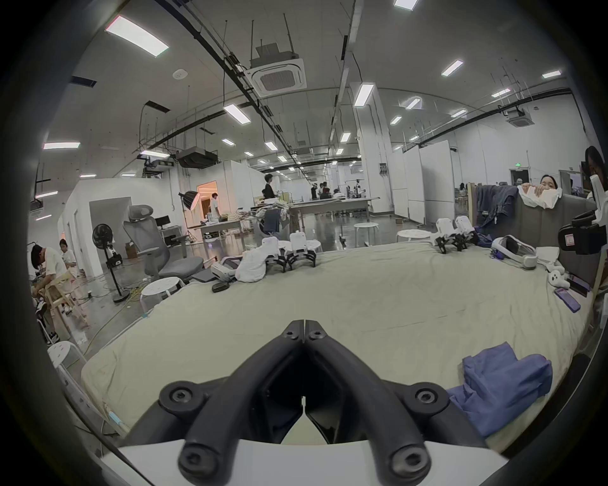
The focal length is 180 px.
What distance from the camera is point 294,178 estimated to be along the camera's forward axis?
23.709 ft

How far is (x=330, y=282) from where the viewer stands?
72.2cm

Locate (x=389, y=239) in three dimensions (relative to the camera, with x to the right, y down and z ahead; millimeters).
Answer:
(1515, -59, 2978)

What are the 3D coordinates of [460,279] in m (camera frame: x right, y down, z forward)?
(0.597, 0.140, 0.504)

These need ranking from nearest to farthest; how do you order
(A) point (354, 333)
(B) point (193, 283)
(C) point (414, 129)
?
(A) point (354, 333), (B) point (193, 283), (C) point (414, 129)

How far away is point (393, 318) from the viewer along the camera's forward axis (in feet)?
1.402

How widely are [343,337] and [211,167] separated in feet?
26.140

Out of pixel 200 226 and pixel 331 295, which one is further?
pixel 200 226

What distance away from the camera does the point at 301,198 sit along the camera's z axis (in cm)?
721.8

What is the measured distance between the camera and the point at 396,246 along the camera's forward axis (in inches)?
39.85

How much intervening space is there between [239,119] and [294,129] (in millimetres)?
3565

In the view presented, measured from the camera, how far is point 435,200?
10.201 ft

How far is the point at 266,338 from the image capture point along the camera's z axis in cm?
43.2

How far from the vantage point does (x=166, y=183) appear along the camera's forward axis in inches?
234.01

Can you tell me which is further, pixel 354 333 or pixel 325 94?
pixel 325 94

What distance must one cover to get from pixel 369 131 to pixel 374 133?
187 mm

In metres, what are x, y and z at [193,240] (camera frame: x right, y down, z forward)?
(-4.212, -0.114, 5.972)

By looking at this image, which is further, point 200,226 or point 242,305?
point 200,226

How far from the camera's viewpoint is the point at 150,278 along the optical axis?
120.3cm

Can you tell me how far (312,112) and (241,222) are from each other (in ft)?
19.806

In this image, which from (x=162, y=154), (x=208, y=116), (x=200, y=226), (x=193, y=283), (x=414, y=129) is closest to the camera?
(x=193, y=283)

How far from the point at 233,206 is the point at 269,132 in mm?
3437

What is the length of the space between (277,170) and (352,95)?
428.8cm
